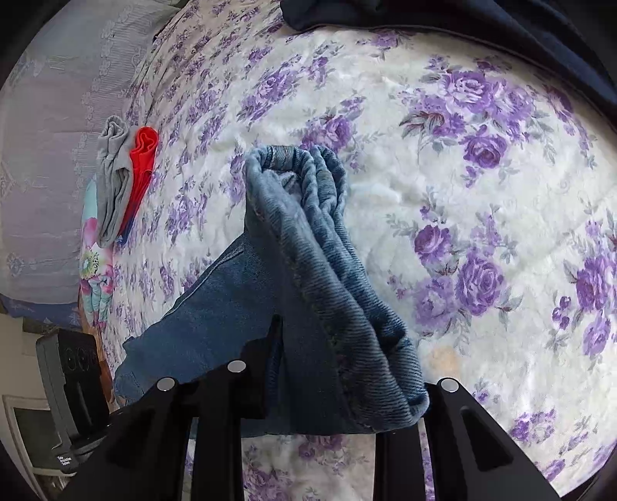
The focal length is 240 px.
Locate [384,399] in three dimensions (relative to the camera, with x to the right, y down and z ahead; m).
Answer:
(0.024, 0.043, 0.063)

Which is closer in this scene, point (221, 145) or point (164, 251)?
point (221, 145)

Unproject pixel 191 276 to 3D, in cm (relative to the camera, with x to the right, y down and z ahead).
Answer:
(-10.7, 1.2, 19.8)

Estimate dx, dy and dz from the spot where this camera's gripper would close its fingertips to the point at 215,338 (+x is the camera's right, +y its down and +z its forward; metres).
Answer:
(-0.069, 0.019, 0.030)

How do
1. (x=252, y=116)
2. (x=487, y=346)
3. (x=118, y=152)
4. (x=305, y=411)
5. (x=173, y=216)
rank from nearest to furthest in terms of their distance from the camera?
1. (x=487, y=346)
2. (x=305, y=411)
3. (x=252, y=116)
4. (x=173, y=216)
5. (x=118, y=152)

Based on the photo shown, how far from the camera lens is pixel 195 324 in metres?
0.18

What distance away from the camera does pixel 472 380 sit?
68mm

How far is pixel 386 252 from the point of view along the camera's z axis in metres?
0.10

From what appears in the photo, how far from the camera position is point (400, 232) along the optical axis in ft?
0.31

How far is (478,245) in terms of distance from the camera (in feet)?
0.24

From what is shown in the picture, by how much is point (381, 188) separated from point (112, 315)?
0.77 m

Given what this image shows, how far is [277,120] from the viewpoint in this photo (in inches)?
5.94

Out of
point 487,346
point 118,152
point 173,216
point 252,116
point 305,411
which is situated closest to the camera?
point 487,346

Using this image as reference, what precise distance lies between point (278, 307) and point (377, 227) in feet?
0.20

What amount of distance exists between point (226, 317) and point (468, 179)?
0.16m

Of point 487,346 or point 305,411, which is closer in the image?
point 487,346

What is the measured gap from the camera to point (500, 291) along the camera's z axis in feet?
0.22

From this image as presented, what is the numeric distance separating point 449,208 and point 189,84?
1.615 ft

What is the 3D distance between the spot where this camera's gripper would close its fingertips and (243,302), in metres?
0.04

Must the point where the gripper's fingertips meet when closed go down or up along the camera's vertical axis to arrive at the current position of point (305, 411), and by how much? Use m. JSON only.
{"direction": "down", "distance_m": 0.034}

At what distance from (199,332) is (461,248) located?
0.611 feet

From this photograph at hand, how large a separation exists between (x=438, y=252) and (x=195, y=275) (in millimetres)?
187

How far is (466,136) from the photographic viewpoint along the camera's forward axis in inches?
2.94

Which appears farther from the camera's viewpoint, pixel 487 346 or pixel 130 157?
pixel 130 157

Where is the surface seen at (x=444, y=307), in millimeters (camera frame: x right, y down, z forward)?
(52, 17, 80)

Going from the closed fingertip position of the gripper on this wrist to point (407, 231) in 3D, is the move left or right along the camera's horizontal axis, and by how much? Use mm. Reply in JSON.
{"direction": "right", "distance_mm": 39}

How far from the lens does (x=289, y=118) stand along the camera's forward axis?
143mm
